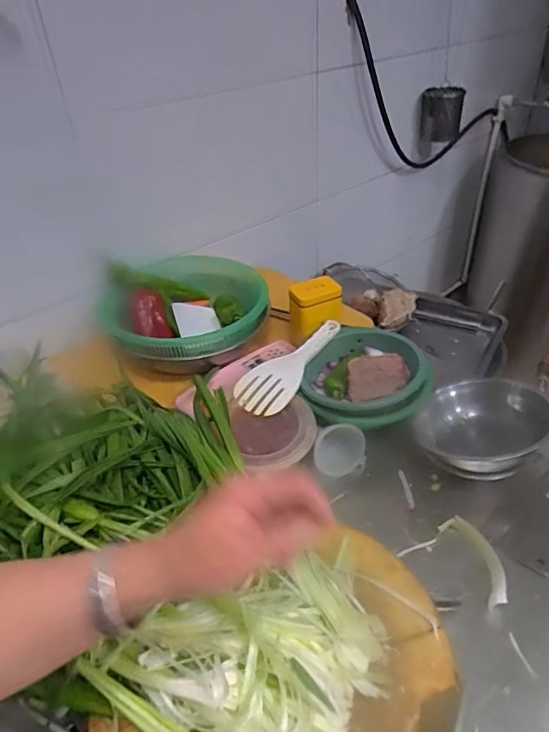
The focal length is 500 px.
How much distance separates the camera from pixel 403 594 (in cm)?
56.3

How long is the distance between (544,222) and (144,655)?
1620 mm

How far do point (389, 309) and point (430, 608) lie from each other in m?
0.811

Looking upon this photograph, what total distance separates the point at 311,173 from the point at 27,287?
2.474ft

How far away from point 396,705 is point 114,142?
1063 mm

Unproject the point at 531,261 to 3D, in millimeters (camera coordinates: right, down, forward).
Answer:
(865, -352, 1660)

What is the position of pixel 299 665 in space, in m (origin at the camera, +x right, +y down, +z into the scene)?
(0.023, 0.277, 0.461)

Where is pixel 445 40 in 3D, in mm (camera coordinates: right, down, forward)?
(458, -872, 1330)

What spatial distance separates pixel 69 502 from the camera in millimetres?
570

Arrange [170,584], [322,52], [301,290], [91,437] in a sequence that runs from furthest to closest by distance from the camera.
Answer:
[322,52], [301,290], [91,437], [170,584]

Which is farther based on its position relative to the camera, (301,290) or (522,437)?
(301,290)

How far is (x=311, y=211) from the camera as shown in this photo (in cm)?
135.8

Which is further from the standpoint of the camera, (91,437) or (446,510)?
(446,510)

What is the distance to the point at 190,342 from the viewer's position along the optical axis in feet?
2.779

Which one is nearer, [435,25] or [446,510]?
[446,510]

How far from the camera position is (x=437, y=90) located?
4.517 feet

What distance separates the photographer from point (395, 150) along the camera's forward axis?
1.461 metres

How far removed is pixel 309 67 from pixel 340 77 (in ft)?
0.404

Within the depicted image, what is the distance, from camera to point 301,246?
4.693 ft

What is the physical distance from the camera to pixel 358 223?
1.507 metres

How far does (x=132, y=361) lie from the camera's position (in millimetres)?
883

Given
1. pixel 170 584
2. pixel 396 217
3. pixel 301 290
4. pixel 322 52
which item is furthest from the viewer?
pixel 396 217

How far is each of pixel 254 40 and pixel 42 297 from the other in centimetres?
65.3
